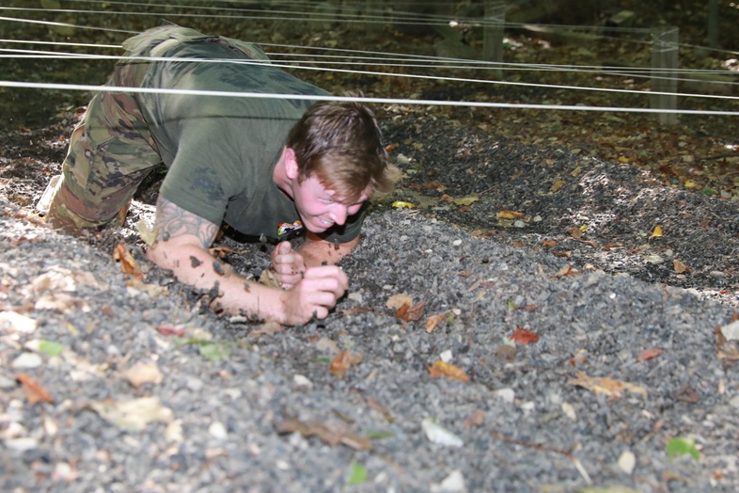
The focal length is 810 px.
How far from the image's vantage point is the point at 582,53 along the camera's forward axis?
869 cm

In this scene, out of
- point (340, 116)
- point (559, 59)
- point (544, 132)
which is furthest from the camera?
point (559, 59)

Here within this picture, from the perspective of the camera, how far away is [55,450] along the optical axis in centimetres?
213

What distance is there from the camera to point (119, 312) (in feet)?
9.20

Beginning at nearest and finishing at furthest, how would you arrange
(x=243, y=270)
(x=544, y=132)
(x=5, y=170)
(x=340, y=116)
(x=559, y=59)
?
(x=340, y=116) → (x=243, y=270) → (x=5, y=170) → (x=544, y=132) → (x=559, y=59)

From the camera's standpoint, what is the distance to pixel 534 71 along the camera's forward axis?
823cm

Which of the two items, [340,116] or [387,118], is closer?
[340,116]

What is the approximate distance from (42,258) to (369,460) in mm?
1607

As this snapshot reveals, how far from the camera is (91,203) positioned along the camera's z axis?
394 cm

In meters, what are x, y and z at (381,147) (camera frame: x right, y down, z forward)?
(0.04, -0.37, 3.07)

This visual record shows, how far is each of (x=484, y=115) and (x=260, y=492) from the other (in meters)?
5.37

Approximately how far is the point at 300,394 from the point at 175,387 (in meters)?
0.38

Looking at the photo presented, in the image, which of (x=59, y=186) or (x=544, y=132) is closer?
(x=59, y=186)

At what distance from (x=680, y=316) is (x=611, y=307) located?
0.87 ft

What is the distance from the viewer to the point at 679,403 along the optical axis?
2.88m

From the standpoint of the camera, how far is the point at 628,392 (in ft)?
9.60

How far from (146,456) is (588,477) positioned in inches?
50.1

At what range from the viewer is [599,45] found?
896cm

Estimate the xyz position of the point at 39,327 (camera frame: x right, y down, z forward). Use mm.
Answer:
(-1065, 263, 2604)

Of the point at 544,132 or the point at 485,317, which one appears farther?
the point at 544,132

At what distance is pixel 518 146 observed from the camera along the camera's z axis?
19.9 feet

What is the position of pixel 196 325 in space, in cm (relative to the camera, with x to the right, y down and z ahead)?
(-62, 28, 289)

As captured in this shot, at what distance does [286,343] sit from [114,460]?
1.02 metres
